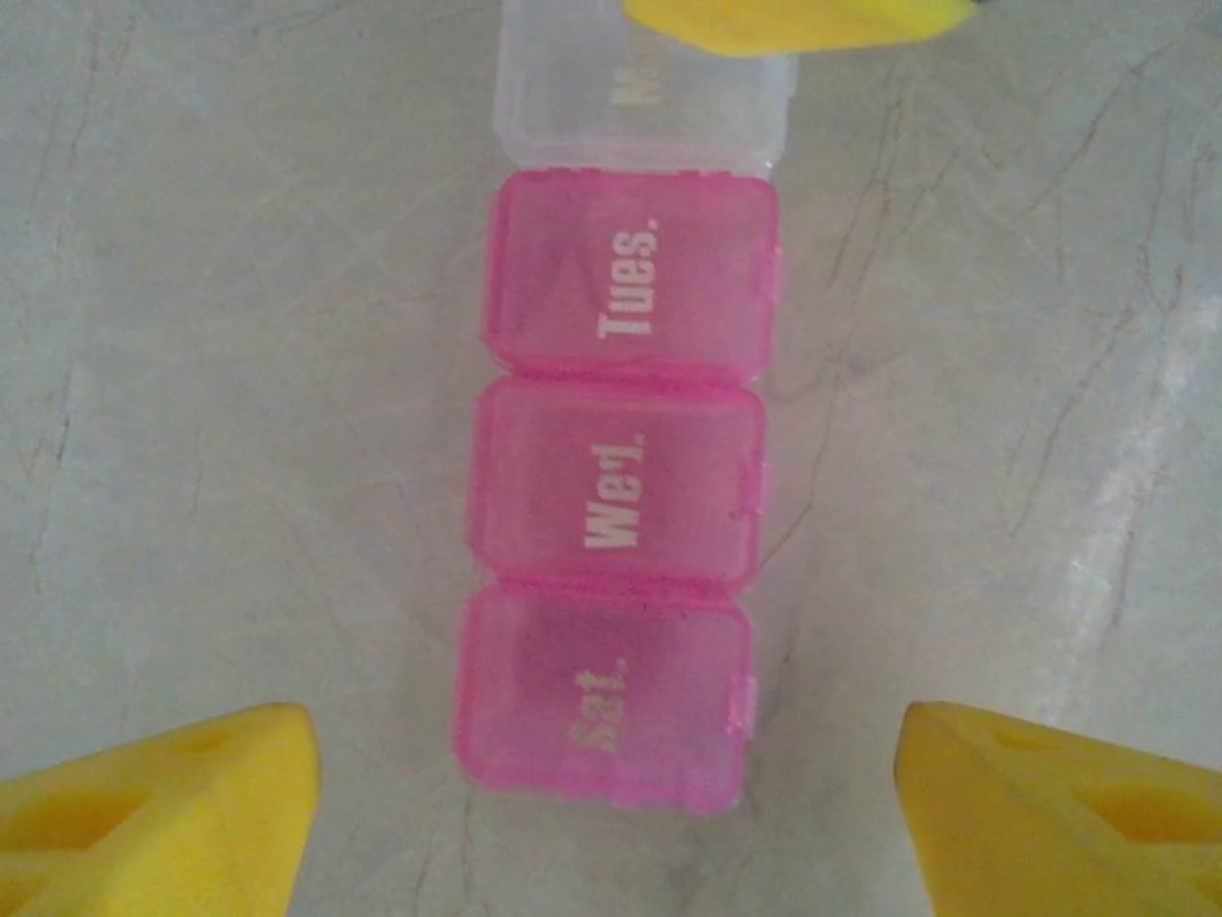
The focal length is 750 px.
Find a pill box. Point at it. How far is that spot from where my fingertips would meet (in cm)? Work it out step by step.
Where the fingertips would meet: pixel (606, 744), depth ≈ 9.3 cm
Pill box: pixel (613, 698), depth ≈ 10.0 cm
Forward = object depth - fingertip depth = 10.0 - 9.3 = 0.7 cm
Right of the fingertips ≈ 0.1 cm
Down from the fingertips ≈ -0.4 cm
Total distance = √(forward² + right² + down²) = √(0.7² + 0.1² + (-0.4)²) = 0.8 cm
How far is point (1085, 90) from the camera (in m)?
0.117
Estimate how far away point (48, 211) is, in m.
0.135
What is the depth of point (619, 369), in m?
0.101
